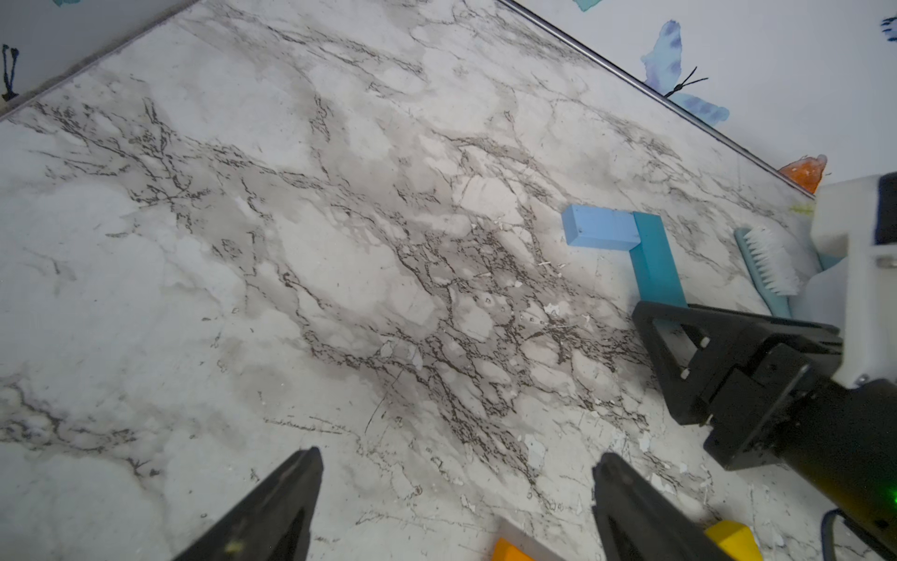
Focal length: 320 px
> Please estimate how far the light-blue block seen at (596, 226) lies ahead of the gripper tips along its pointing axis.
18.0 cm
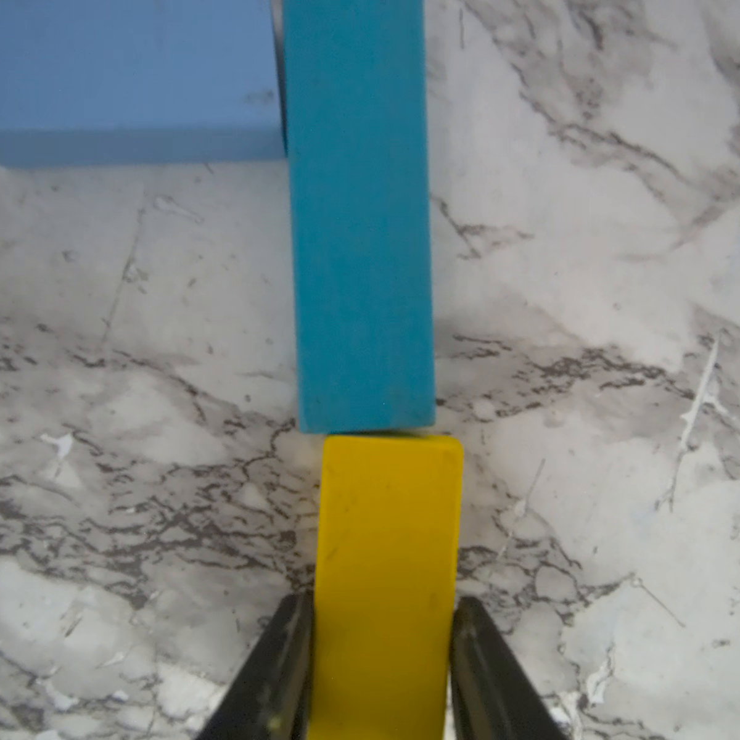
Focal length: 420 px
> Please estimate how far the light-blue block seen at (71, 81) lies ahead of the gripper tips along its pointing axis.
3.0 cm
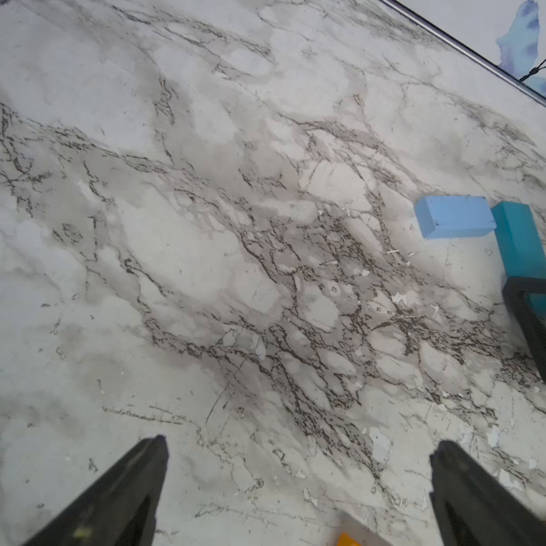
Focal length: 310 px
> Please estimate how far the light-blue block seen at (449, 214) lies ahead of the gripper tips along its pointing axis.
17.0 cm
